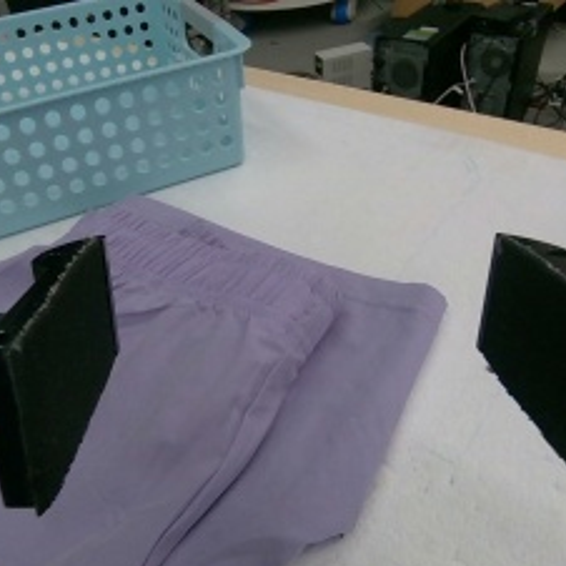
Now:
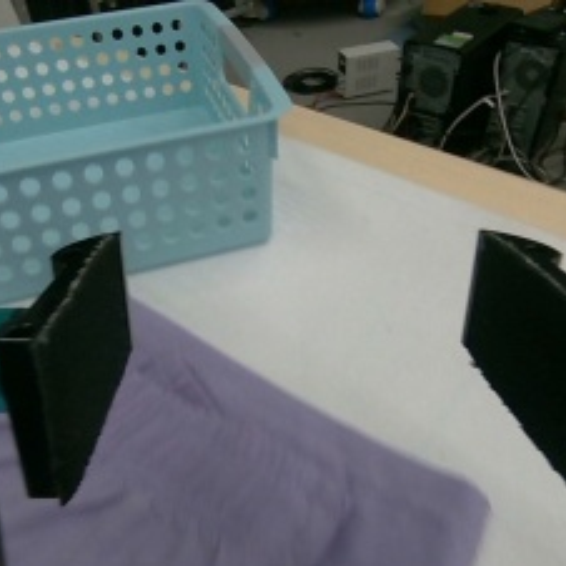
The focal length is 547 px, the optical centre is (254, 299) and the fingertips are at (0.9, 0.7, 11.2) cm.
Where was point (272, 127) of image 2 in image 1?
[238, 60]
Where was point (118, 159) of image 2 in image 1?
[97, 98]
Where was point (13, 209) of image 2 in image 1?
[14, 146]
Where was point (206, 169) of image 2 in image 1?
[168, 105]
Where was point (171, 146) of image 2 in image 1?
[140, 84]
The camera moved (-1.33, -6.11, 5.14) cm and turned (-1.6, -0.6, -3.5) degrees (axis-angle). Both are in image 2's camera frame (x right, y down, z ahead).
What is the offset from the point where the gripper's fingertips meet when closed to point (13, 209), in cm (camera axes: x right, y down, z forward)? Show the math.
Match in image 1: (14, 146)
Lens distortion: small
With the camera's turn undone = (14, 146) rotated by (1.6, 0.6, 3.5) degrees = (29, 116)
Parallax in y = 116 - 209 = -93 px
Pixels from centre = 116 - 299 = -183 px
Depth = (focal length × move down - pixels from centre × move ahead) / parallax = (547 × (-6.11) - (-183) × 5.14) / (-93) = (-3342.17 - (-940.62)) / (-93) = -2401.55 / (-93) = 25.8 cm
Right of the camera = (x - centre x) × depth / focal length = (13 - 254) × 25.8 / 547 = -11.4 cm
Down from the camera = (y - centre y) × depth / focal length = (209 - 299) × 25.8 / 547 = -4.2 cm
Offset = (right, down, depth) - fingertips = (-11.4, -4.2, 25.8) - (0.9, 0.7, 11.2) = (-12.3, -4.9, 14.6) cm
Between the fingers? no
